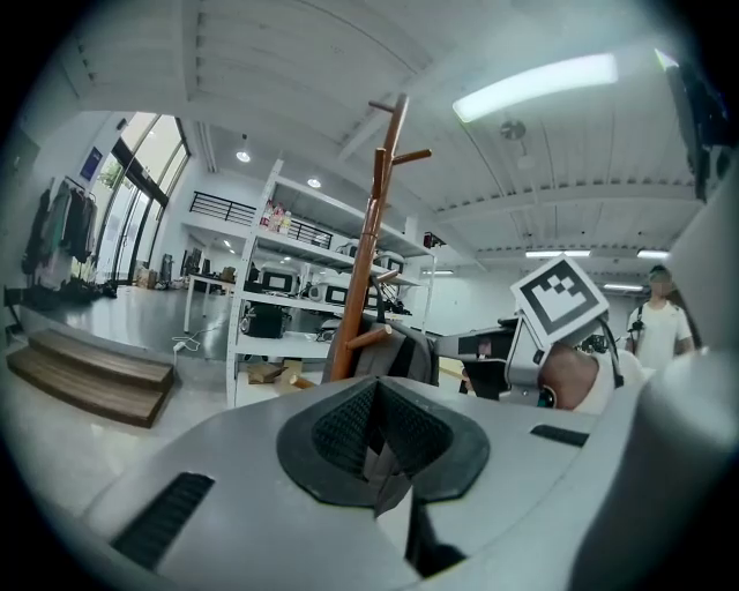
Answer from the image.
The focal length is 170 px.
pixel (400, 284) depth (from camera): 2.40 metres.
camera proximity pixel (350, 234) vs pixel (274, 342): Pixel (274, 342).
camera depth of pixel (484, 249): 3.96 metres.
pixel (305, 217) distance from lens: 1.70 metres.
